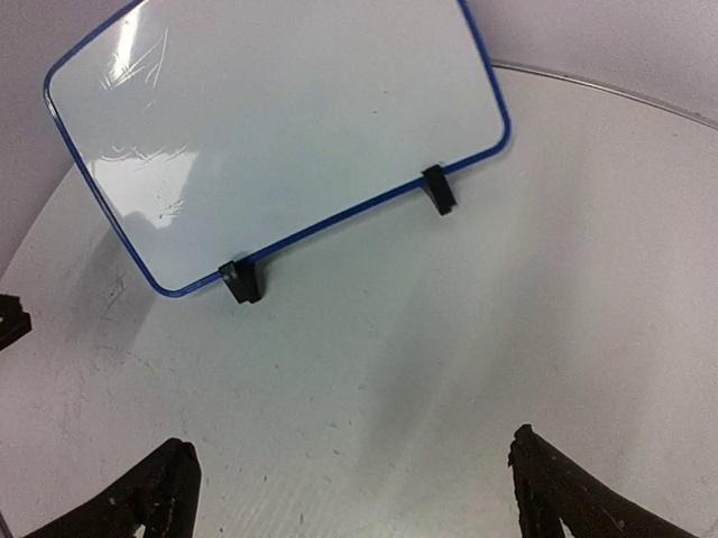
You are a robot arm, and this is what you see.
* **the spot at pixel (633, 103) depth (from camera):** 27.2 cm.
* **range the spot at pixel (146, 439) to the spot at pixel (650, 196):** 43.9 cm.
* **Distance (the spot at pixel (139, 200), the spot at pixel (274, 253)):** 11.4 cm.
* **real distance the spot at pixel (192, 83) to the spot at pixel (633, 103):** 37.4 cm.
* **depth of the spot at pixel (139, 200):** 25.1 cm.
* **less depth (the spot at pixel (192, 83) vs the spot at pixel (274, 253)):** The spot at pixel (192, 83).
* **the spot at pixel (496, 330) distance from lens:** 22.7 cm.
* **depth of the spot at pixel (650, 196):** 23.1 cm.
